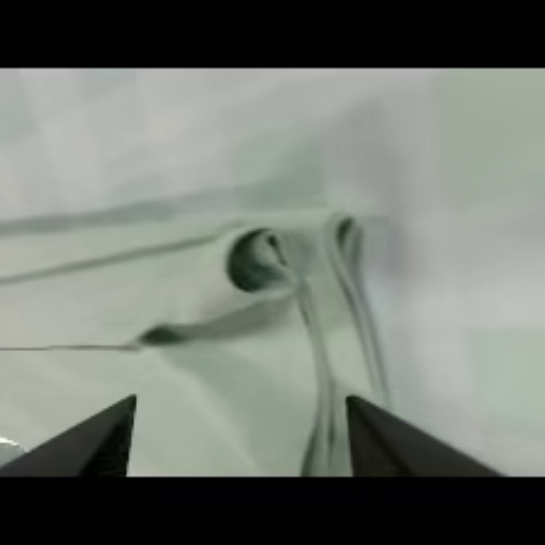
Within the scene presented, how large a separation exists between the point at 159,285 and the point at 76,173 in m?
0.080

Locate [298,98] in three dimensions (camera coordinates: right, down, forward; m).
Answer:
(0.021, -0.069, 0.189)

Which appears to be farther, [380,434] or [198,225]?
[198,225]

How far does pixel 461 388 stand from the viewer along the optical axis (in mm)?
195

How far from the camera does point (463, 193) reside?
0.547 feet

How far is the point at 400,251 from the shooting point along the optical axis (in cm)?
18.8

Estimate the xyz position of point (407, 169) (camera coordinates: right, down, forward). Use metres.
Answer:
(0.054, -0.042, 0.175)

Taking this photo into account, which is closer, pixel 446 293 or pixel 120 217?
pixel 446 293

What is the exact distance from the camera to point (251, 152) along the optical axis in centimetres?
21.0

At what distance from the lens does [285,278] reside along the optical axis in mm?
214

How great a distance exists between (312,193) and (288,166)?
0.044 feet

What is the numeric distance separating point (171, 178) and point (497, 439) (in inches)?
6.46

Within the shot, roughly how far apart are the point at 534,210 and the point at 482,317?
1.51 inches

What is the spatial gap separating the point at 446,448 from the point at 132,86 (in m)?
0.187

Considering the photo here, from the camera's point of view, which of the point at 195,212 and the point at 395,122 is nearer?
the point at 395,122

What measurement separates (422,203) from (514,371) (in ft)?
0.202

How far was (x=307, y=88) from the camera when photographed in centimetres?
18.5

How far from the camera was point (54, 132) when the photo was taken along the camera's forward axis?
28.6cm

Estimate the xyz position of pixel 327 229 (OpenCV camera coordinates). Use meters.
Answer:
(0.032, -0.026, 0.198)

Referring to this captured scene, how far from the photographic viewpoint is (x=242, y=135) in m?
0.210

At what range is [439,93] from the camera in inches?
6.29
